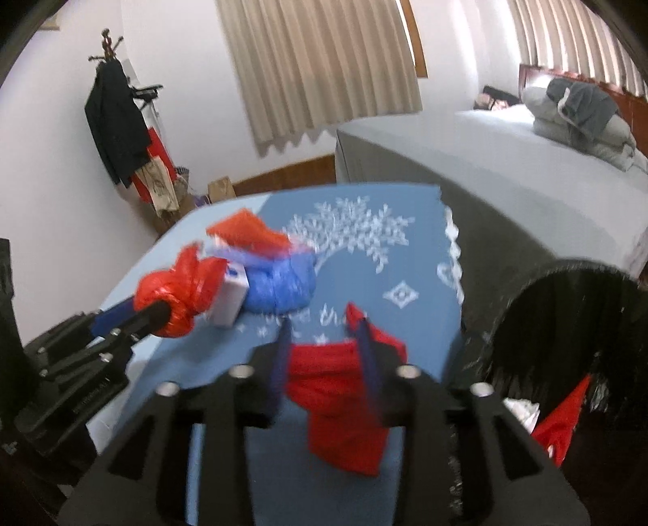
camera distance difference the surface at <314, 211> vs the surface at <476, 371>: 27.0 centimetres.
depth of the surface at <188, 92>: 145.4 centimetres.
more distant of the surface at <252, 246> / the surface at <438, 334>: The surface at <252, 246>.
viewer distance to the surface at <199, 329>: 24.7 centimetres.
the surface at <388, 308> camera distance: 21.9 centimetres.
